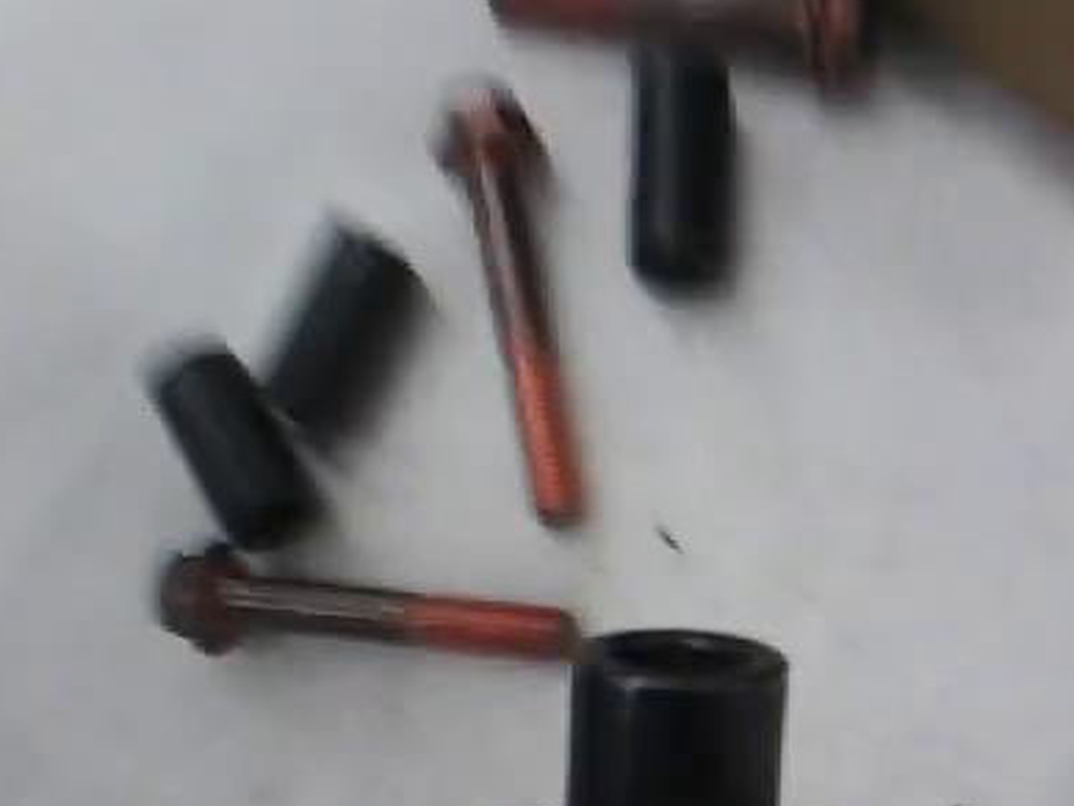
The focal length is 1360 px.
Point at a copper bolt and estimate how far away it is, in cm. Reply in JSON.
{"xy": [491, 148], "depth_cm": 26.0}
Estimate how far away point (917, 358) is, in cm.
24.7
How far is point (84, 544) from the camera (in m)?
0.273
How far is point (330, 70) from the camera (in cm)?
28.9
